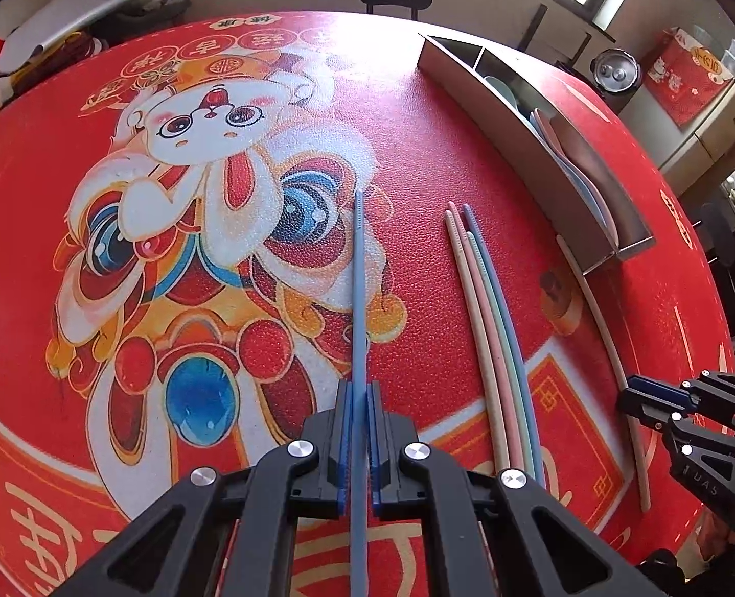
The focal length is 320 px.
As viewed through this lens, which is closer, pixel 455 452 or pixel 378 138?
pixel 455 452

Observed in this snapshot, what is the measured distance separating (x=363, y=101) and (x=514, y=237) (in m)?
0.16

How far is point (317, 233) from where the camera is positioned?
158 millimetres

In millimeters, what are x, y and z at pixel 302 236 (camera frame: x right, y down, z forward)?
(-33, -32, 156)

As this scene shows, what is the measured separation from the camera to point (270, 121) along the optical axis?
189 mm

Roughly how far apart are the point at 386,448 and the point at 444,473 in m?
0.02

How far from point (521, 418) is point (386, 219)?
12.6 centimetres

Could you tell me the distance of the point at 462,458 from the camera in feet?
0.41

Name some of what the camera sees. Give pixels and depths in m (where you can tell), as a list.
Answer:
- red carton [691, 76]
- blue chopstick [359, 285]: 0.150 m

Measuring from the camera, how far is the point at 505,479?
0.06 metres

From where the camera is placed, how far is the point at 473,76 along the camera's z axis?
0.21 meters

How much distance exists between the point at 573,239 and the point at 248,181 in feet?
0.71

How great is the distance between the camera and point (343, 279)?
15.0 centimetres

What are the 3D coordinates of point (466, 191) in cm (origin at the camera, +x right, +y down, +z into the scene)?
(6.6, -7.1, 19.4)

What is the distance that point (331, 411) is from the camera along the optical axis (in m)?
0.10

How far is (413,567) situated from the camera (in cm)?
10.1

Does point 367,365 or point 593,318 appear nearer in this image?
point 367,365
